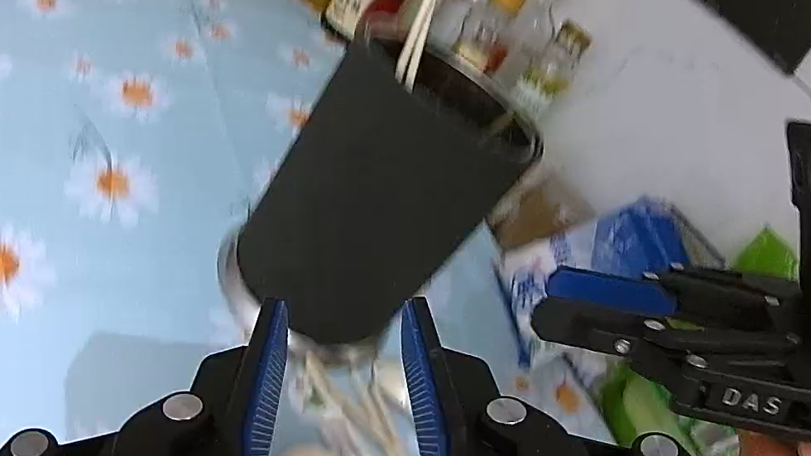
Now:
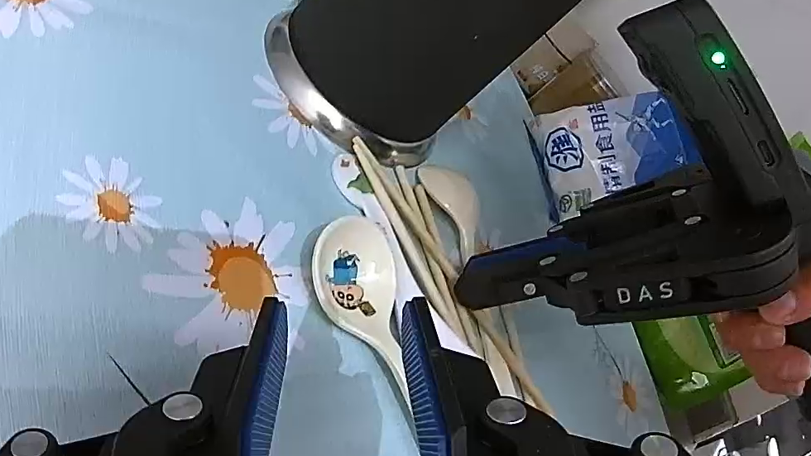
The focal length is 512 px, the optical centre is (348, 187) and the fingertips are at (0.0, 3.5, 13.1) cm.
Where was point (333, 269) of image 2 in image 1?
out of view
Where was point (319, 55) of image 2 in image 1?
[268, 272]
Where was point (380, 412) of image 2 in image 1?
out of view
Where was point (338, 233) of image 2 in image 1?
out of view
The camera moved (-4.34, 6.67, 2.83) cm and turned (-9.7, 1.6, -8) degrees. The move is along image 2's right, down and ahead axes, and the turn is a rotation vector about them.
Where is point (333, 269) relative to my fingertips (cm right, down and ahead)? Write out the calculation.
Same point in image 1: out of view, so can't triangulate
Depth: about 20.3 cm
Right of the camera = (x - centre x) * depth / focal length = (333 - 348) * 20.3 / 512 = -0.6 cm
Down from the camera = (y - centre y) * depth / focal length = (269 - 187) * 20.3 / 512 = 3.3 cm
Offset = (right, down, depth) - fingertips = (-0.6, 3.3, 20.3) - (0.0, 3.5, 13.1) = (-0.6, -0.2, 7.2) cm
Would the fingertips close on that exact spot? no
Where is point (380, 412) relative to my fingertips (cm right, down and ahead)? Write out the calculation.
Same point in image 1: out of view, so can't triangulate
Depth: about 18.1 cm
Right of the camera: about 1.2 cm
Down from the camera: about 8.6 cm
Offset = (right, down, depth) - fingertips = (1.2, 8.6, 18.1) - (0.0, 3.5, 13.1) = (1.2, 5.1, 5.0) cm
Would the fingertips close on that exact spot? no
